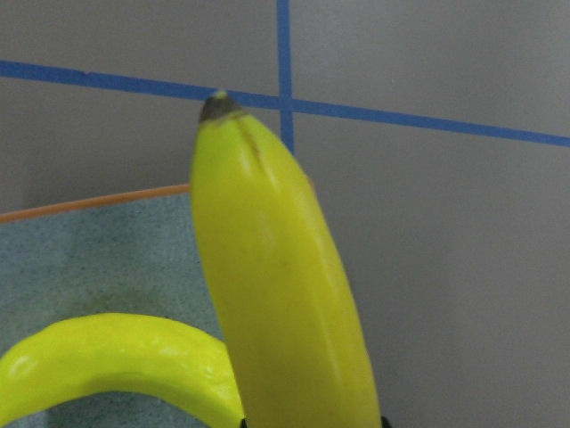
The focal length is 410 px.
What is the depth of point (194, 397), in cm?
19.9
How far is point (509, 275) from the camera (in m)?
0.382
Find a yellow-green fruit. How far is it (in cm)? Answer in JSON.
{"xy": [273, 272], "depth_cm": 11.6}
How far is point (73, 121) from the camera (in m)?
0.256
